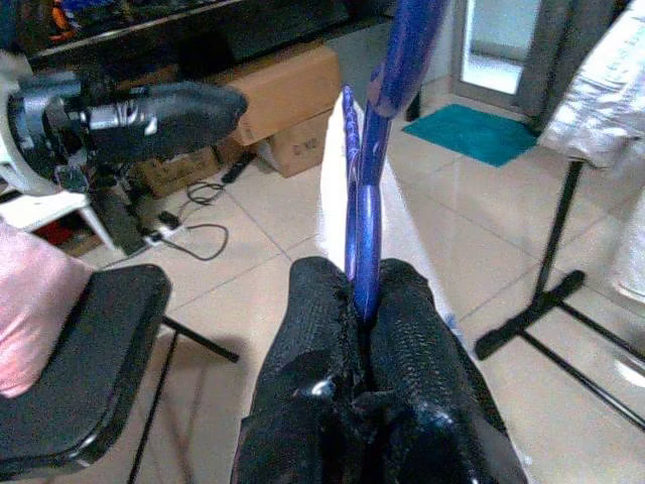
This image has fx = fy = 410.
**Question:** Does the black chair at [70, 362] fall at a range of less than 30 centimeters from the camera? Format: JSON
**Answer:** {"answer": false}

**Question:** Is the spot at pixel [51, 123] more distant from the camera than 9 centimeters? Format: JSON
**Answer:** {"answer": true}

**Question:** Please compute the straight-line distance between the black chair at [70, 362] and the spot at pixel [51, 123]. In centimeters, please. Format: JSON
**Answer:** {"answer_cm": 60.6}

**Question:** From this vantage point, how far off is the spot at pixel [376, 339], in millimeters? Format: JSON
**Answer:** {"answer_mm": 71}

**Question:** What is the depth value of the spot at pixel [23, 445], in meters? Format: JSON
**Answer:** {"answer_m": 0.560}

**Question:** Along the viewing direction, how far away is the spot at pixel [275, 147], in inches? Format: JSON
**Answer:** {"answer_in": 56.7}

